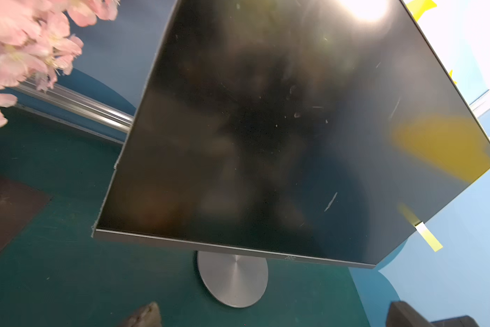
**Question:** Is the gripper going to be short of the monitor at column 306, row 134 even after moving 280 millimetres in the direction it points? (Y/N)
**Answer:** N

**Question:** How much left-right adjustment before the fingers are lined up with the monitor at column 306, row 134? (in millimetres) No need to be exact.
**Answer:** Should be 37 millimetres right.

